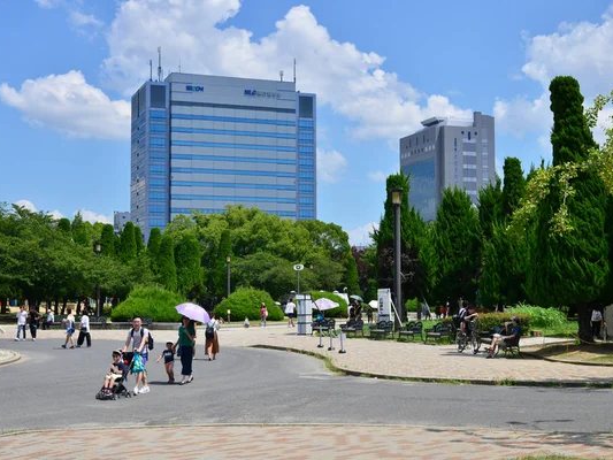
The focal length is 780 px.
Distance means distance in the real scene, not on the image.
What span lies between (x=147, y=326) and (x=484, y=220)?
847 inches

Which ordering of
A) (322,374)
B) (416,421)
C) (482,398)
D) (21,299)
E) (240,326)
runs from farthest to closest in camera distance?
1. (21,299)
2. (240,326)
3. (322,374)
4. (482,398)
5. (416,421)

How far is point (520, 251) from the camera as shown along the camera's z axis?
3837 cm

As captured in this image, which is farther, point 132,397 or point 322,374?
point 322,374

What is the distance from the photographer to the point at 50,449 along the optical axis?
9746 millimetres

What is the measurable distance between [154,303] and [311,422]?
40.7m

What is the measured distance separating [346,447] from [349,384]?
8225 millimetres

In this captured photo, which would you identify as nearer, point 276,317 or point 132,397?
point 132,397

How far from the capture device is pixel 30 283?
55529mm

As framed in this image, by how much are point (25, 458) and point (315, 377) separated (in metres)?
10.8

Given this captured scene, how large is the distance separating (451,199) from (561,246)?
2427 centimetres

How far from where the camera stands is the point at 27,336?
43527 millimetres

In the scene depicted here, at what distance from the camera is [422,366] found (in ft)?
68.7

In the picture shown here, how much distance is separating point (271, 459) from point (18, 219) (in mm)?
56645

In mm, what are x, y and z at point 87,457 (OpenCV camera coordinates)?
(-2550, 2652, 9142)

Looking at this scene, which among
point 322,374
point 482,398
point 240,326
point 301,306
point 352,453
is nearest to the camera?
point 352,453

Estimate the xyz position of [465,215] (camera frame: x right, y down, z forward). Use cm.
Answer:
(975, -88, 4776)

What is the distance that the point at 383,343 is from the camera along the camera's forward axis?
3169 centimetres

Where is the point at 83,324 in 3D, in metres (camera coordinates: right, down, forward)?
(-9.81, 4.17, 34.44)

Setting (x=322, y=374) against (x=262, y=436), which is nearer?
(x=262, y=436)

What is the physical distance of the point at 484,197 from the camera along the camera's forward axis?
46621 millimetres

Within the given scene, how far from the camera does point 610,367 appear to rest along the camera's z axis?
64.5ft

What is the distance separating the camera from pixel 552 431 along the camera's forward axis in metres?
10.4
